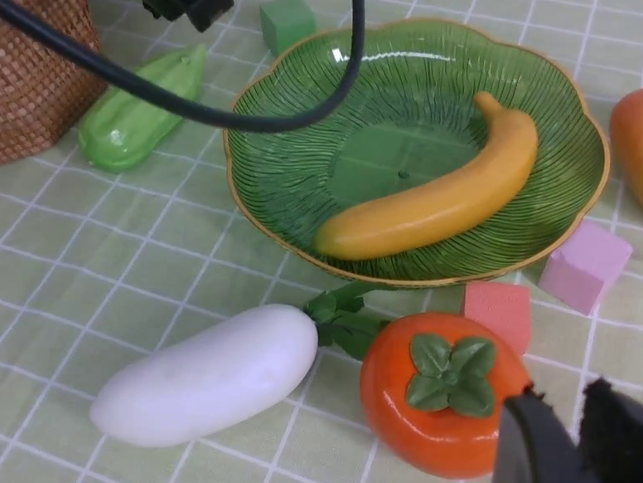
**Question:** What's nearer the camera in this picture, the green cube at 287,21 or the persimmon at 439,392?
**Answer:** The persimmon

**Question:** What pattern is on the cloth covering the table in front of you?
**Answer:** The cloth has a grid of pale lines on a green background.

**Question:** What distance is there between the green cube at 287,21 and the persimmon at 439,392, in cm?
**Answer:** Approx. 35.5 cm

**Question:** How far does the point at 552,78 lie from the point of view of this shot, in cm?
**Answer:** Approx. 54.6 cm

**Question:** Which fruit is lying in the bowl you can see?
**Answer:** A banana is lying in the bowl.

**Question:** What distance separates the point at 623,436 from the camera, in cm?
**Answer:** Approx. 9.7 cm

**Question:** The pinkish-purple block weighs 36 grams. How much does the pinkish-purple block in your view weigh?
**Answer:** The pinkish-purple block weighs 36 grams.

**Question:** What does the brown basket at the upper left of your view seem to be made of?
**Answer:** It seems to be made of woven wicker or a similar material.

